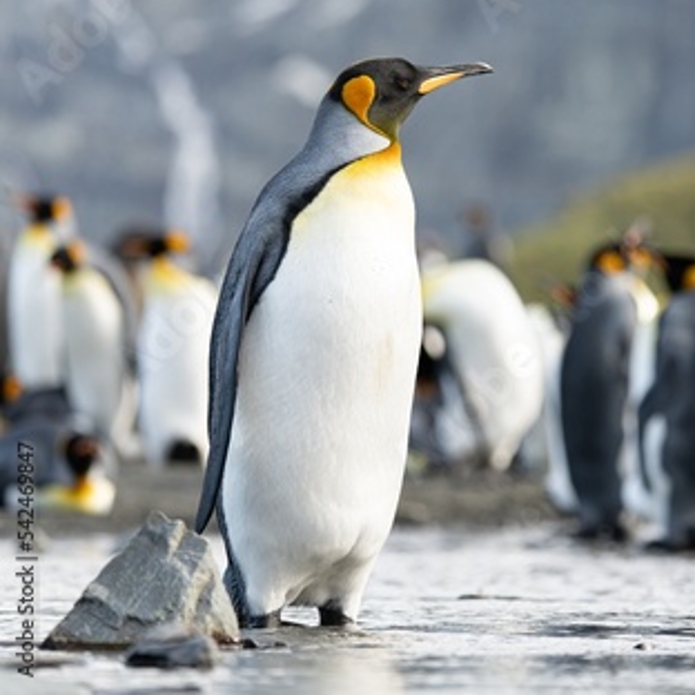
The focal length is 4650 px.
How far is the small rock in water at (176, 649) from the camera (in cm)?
952.3
